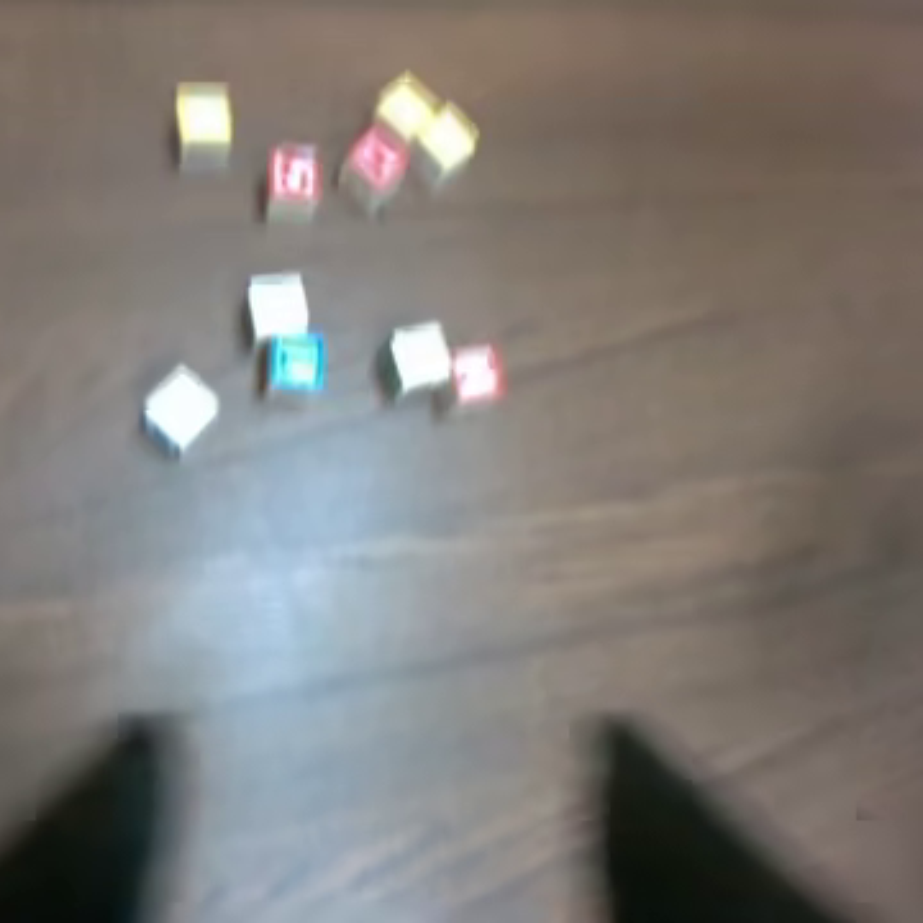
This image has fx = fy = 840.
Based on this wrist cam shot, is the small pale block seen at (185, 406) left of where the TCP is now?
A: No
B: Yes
B

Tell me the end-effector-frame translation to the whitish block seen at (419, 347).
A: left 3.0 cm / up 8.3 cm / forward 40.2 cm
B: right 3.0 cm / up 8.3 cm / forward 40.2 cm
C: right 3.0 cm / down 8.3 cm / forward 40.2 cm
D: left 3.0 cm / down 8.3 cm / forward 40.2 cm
C

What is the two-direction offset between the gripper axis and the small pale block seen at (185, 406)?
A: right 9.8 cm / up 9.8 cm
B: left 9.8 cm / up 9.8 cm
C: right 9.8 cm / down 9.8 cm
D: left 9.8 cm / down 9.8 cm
D

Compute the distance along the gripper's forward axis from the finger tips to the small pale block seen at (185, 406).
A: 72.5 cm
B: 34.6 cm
B

